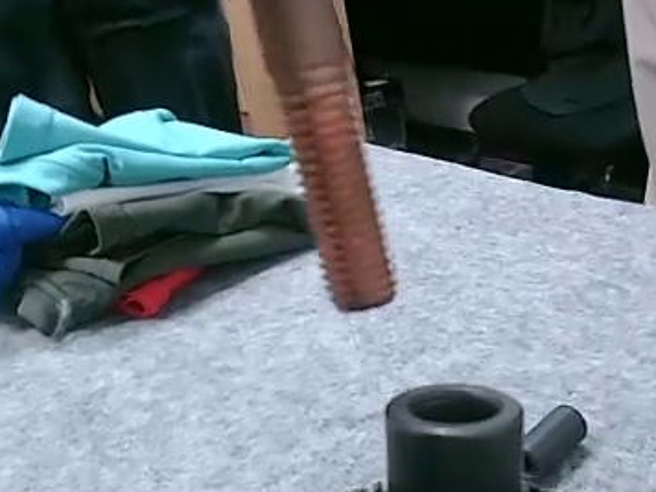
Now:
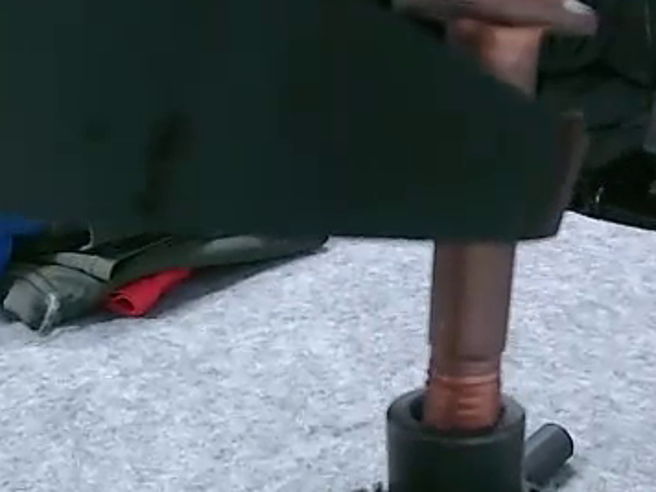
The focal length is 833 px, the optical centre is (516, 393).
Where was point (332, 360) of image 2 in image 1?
[343, 352]
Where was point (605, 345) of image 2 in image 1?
[615, 324]
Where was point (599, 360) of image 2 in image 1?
[610, 339]
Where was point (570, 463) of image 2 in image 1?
[584, 444]
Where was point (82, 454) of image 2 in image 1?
[100, 457]
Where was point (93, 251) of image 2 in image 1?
[102, 254]
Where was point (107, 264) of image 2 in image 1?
[117, 267]
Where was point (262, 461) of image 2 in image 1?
[278, 456]
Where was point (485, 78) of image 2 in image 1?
moved
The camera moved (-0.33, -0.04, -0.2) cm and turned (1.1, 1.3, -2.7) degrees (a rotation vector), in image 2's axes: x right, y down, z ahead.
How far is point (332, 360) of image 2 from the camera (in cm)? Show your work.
Match in image 1: (343, 352)
Lens distortion: small
With the camera's turn undone = (343, 352) rotated by (-1.1, -1.3, 2.7) degrees = (325, 359)
Parallax in x = 325 - 332 = -7 px, too small to triangulate
Depth by eye ≈ 43.2 cm
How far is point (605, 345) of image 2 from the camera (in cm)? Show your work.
Match in image 1: (615, 324)
Lens distortion: small
With the camera's turn undone = (615, 324) rotated by (-1.1, -1.3, 2.7) degrees = (599, 344)
Parallax in x = 599 - 605 = -6 px, too small to triangulate
Depth by eye ≈ 43.3 cm
